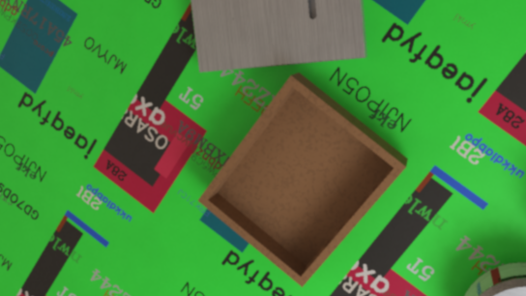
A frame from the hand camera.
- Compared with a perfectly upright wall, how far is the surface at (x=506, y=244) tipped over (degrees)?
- 90 degrees
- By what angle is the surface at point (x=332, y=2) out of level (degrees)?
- 0 degrees
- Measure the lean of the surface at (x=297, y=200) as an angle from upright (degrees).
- 90 degrees
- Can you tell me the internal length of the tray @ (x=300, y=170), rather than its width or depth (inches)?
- 4.1in
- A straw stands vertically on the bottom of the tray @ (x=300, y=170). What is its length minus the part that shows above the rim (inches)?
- 0.8in
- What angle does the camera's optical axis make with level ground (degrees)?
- 71 degrees
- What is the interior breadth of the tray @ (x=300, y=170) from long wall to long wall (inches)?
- 3.4in
